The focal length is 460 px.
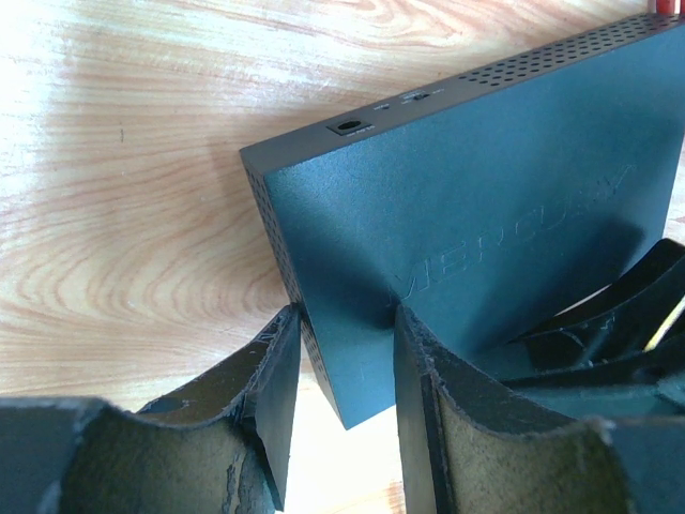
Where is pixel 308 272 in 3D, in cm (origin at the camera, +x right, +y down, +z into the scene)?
(-0.9, 0.4, 12.3)

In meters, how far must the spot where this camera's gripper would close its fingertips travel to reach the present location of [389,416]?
0.084

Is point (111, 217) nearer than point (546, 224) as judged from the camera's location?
Yes

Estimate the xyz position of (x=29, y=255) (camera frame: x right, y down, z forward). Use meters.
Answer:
(-0.080, 0.000, 0.119)

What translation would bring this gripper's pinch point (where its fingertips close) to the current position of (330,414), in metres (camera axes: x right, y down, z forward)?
(-0.006, 0.047, 0.044)

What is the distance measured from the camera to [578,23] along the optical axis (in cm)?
16.0

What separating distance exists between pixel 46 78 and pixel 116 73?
1.5cm

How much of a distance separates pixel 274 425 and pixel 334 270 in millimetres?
50

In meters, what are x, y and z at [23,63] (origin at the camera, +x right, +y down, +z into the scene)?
(-0.070, -0.042, 0.102)

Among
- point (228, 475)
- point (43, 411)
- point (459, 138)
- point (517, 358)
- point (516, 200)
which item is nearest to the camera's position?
point (43, 411)

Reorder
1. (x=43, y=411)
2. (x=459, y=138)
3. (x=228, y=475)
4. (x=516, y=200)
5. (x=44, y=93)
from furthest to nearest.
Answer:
(x=516, y=200) > (x=459, y=138) > (x=44, y=93) > (x=228, y=475) > (x=43, y=411)

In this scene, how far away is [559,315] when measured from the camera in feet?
0.616

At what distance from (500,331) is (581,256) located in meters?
0.043

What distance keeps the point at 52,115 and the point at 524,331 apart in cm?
17.0

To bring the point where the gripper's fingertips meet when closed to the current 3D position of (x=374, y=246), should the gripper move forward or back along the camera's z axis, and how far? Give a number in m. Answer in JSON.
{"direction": "back", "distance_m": 0.020}

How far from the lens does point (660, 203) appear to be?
18.4cm

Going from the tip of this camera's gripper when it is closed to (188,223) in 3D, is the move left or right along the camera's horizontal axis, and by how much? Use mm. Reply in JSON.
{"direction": "left", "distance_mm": 45}

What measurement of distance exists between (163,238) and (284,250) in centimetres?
3.8

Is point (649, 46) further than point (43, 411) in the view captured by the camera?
Yes

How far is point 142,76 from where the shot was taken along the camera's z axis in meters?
0.112

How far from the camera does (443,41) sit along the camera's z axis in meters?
0.141

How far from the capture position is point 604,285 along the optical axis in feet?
0.632

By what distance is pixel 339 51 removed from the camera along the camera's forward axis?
13.0 cm

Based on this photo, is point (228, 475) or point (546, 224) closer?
point (228, 475)

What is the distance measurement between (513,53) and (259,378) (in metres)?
0.134

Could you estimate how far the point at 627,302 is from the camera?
0.180 metres

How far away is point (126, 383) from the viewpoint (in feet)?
0.480
